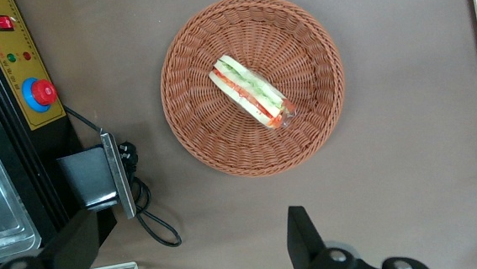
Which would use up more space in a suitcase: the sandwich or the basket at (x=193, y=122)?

The basket.

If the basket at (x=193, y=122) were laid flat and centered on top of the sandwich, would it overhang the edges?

Yes.

